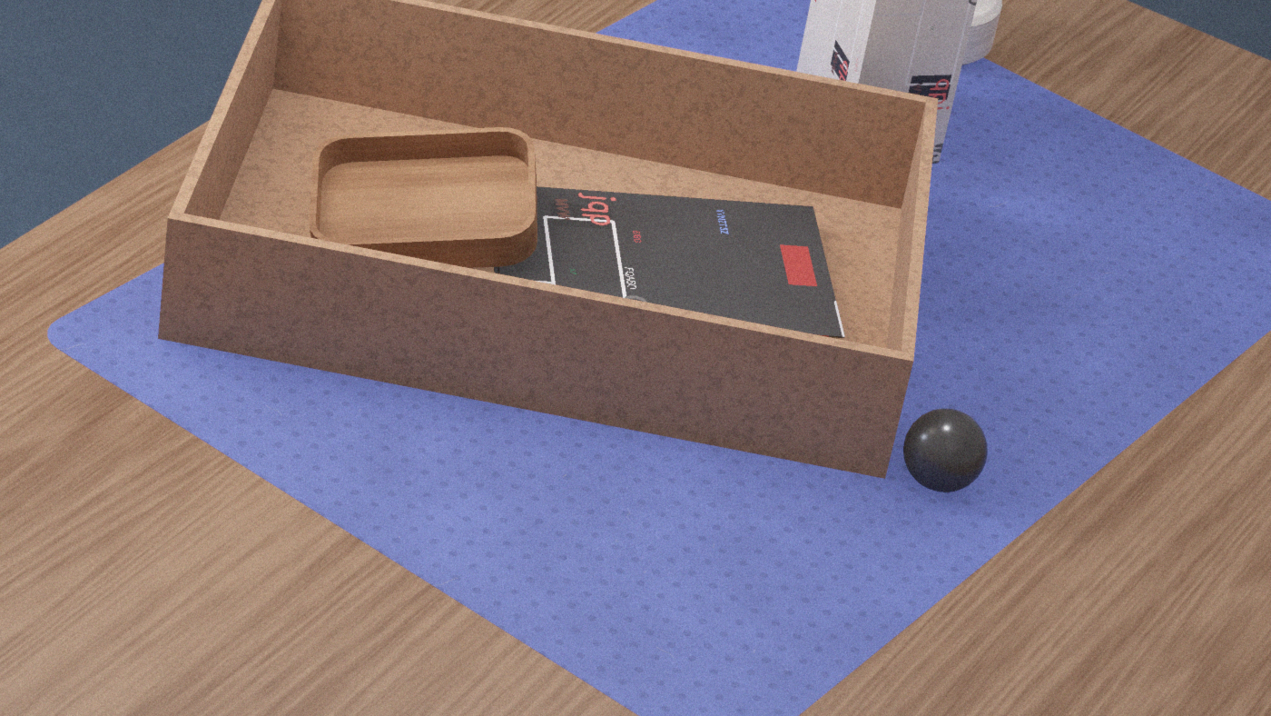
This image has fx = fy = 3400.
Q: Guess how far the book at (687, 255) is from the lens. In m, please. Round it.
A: 1.8
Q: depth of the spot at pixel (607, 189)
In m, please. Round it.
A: 1.9
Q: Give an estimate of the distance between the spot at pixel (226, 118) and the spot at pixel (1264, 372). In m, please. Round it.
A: 0.6
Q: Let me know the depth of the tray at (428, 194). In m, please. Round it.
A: 1.8
